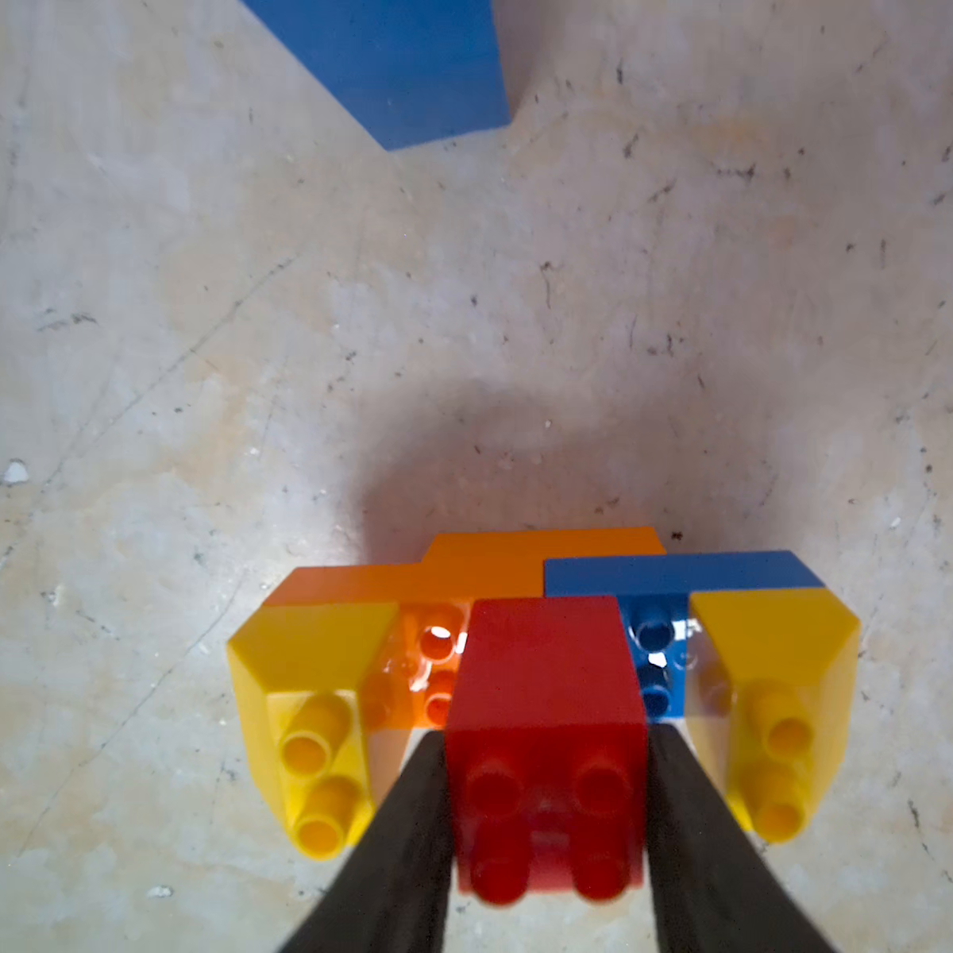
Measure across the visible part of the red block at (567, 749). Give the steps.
Real size: about 3.0 cm
Edge pixels: (447, 753), (646, 747)
Size in pixels = sqrt((646 - 447)^2 + (753 - 747)^2) = 199 px
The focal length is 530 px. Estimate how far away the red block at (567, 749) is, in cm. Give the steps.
Distance from the camera = focal length * real size / size in pixels = 530 * 3.0 / 199 = 8.0 cm
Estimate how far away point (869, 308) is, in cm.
14.6
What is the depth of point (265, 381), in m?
0.15
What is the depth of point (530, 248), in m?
0.14
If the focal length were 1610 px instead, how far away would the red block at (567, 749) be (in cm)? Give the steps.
Distance from the camera = focal length * real size / size in pixels = 1610 * 3.0 / 199 = 24.3 cm
